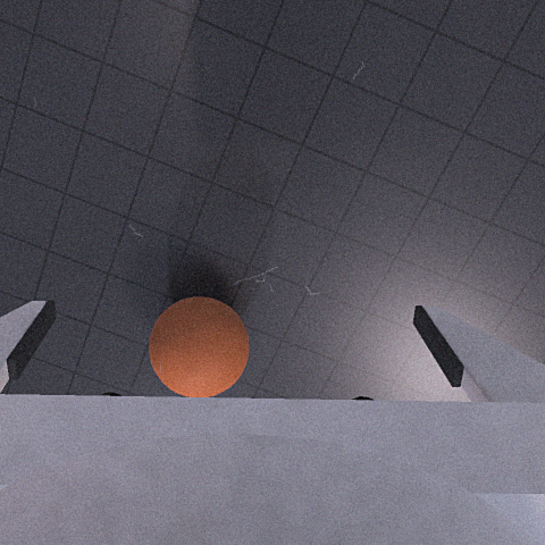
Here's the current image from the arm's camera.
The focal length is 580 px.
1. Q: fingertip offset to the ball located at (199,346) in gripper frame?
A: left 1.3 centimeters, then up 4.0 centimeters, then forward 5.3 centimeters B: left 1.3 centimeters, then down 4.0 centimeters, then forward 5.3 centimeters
B
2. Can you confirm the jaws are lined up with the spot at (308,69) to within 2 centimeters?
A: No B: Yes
A
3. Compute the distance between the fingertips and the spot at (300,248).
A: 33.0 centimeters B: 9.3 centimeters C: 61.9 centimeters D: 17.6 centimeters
B
